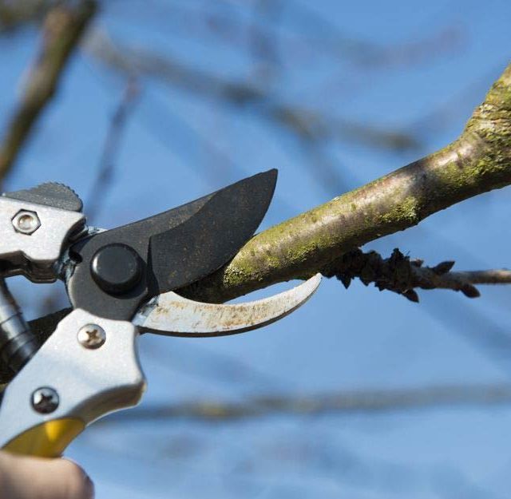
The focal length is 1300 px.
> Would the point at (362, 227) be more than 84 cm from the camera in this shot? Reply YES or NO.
NO
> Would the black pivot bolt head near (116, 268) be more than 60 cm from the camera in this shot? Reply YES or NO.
NO
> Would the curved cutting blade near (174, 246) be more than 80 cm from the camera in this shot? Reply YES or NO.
NO
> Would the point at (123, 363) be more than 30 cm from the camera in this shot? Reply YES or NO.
YES
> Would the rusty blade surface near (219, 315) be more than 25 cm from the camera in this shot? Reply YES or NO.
YES
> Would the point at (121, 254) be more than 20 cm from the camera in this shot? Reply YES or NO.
YES
